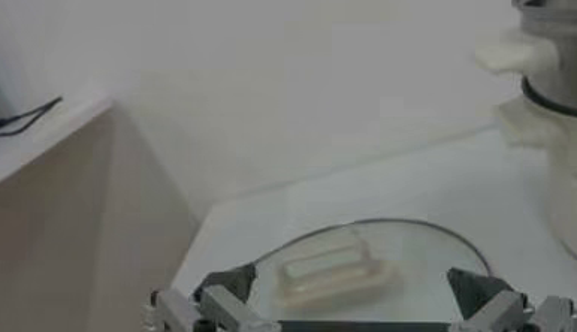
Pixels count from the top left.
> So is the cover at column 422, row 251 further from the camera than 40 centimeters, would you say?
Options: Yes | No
Yes
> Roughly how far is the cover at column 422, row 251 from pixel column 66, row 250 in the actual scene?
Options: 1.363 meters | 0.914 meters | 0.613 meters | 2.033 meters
0.613 meters
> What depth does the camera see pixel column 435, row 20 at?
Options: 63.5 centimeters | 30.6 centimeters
63.5 centimeters
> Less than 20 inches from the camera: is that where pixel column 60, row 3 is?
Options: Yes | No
No
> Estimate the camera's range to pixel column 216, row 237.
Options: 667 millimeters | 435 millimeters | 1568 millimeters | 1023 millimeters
667 millimeters
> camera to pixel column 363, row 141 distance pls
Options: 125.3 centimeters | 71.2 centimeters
71.2 centimeters
